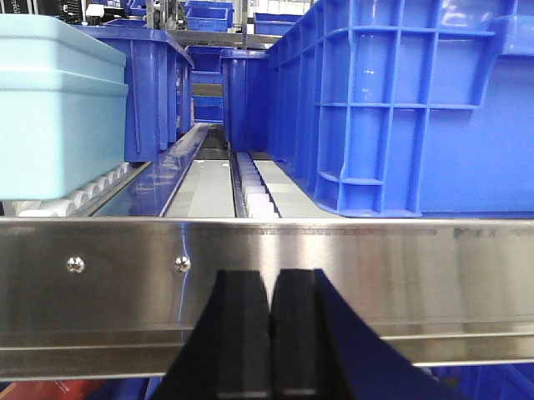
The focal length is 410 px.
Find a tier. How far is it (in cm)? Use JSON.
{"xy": [416, 107], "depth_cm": 28.7}
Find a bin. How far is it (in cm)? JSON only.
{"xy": [58, 112], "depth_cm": 31.9}
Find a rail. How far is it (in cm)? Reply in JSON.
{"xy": [350, 283], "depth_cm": 24.2}
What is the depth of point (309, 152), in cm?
36.7
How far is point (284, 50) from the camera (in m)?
0.509
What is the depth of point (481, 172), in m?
0.310
